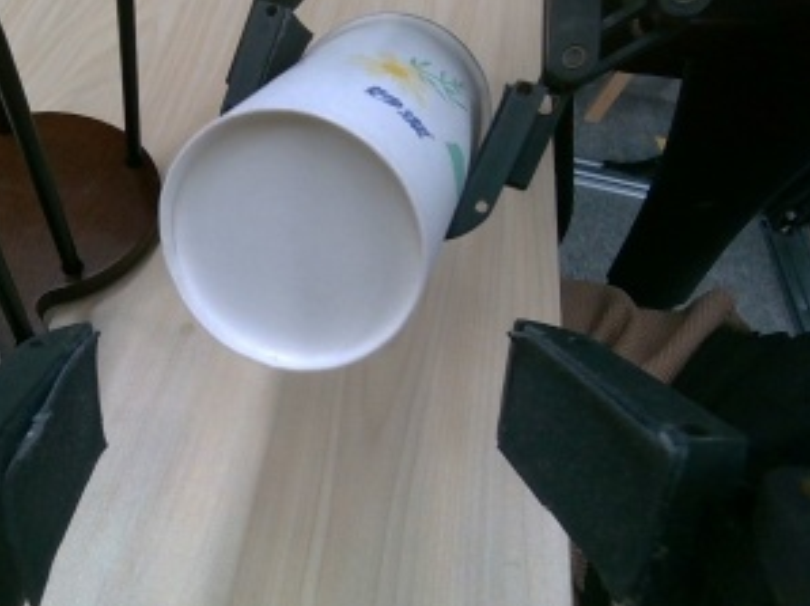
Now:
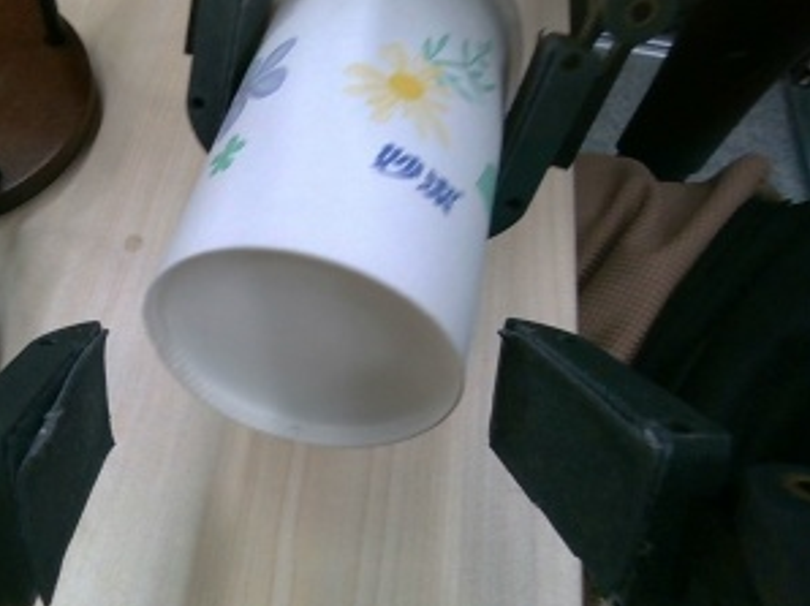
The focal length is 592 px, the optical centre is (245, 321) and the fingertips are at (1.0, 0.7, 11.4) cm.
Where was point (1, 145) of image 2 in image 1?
[84, 242]
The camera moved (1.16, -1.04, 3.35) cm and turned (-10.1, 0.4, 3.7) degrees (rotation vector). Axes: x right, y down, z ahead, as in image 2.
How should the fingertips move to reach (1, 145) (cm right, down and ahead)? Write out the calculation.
Match in image 1: (84, 242)
Lens distortion: small
Corrected for the turn = (84, 242) rotated by (10.1, -0.4, -3.7) degrees = (65, 143)
Parallax in x = 65 - 1 = 64 px
Pixels from centre = 65 - 245 = -180 px
Depth = (focal length · move right - pixels from centre · move ahead) / parallax = (592 · 1.16 - (-180) · 3.35) / 64 = (686.72 - (-603)) / 64 = 1289.72 / 64 = 20.2 cm
Right of the camera = (x - centre x) · depth / focal length = (1 - 245) · 20.2 / 592 = -8.3 cm
Down from the camera = (y - centre y) · depth / focal length = (145 - 321) · 20.2 / 592 = -6.0 cm
Offset = (right, down, depth) - fingertips = (-8.3, -6.0, 20.2) - (1.0, 0.7, 11.4) = (-9.3, -6.7, 8.8) cm
Between the fingers? no
